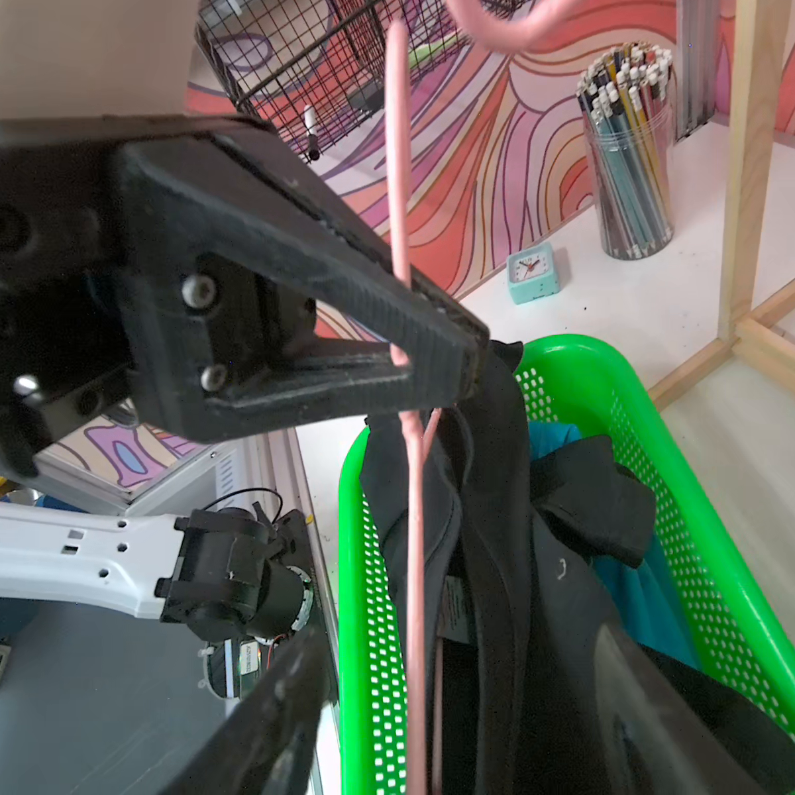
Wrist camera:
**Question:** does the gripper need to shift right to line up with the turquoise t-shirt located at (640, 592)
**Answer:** yes

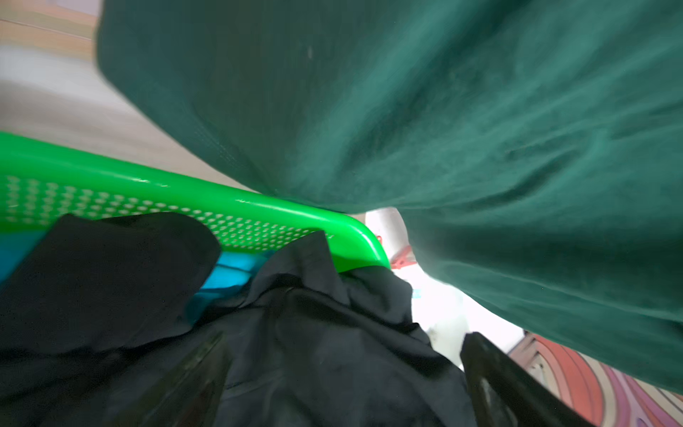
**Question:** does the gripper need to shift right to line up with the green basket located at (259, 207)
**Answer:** no

